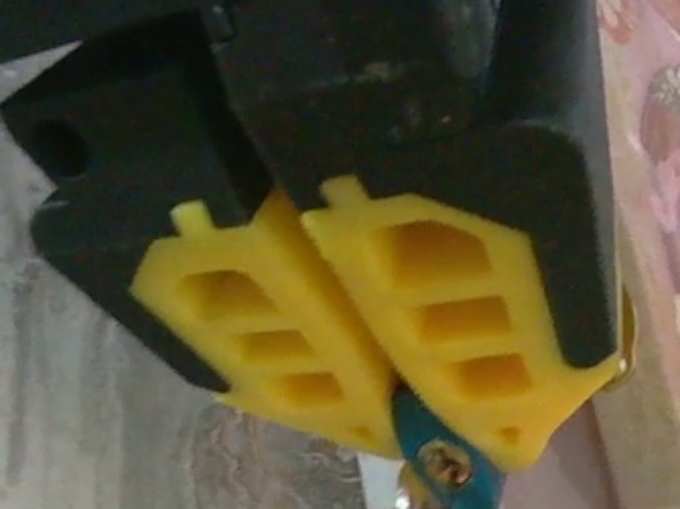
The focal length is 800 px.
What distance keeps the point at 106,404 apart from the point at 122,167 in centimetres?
9.5

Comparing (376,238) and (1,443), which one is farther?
(1,443)

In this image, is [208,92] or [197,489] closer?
[208,92]

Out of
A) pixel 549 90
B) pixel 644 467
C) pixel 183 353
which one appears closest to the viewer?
pixel 549 90

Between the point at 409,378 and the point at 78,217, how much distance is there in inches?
1.64

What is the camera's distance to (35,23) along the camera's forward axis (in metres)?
0.06

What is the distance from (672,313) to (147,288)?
9.1cm

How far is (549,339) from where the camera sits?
8.3cm

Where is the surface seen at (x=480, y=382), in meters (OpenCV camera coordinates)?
(0.017, 0.015, 0.095)

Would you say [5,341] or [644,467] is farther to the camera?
[5,341]

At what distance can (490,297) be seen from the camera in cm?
8.2

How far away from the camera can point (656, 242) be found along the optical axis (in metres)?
0.14

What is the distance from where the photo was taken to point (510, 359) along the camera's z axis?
93 mm

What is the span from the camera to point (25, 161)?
16.8 centimetres

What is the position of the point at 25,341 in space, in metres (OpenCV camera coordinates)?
(-0.061, 0.017, 0.152)

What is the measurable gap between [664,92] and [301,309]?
0.11 meters

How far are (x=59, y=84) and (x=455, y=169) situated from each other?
37 millimetres

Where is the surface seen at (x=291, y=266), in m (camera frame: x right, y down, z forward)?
(-0.005, 0.001, 0.080)

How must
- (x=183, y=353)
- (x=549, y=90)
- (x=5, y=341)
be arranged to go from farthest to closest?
(x=5, y=341) > (x=183, y=353) > (x=549, y=90)

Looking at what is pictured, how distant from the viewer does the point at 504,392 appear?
94mm

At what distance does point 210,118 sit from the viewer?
71 mm

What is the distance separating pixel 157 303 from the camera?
0.09 meters

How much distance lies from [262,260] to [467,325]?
0.90 inches
